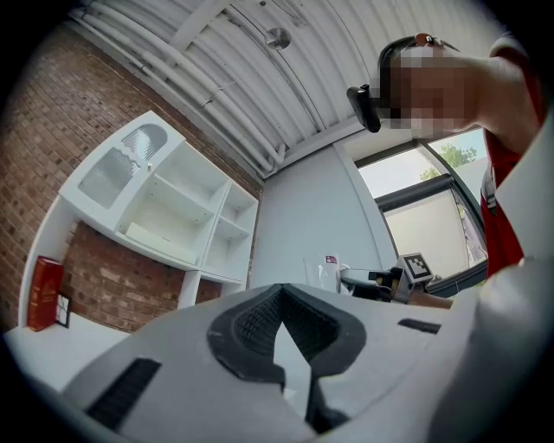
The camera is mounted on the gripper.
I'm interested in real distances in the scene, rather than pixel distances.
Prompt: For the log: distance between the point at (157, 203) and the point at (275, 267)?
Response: 0.98 meters

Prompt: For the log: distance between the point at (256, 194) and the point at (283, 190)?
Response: 0.36 meters

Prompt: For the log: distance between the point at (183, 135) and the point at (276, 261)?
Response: 1.46 meters

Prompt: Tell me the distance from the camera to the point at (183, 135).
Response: 0.94 meters

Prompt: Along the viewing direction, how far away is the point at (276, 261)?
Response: 1.09 meters

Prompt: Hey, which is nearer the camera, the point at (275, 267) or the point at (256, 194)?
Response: The point at (275, 267)

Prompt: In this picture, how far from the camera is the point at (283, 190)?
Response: 1.52 meters

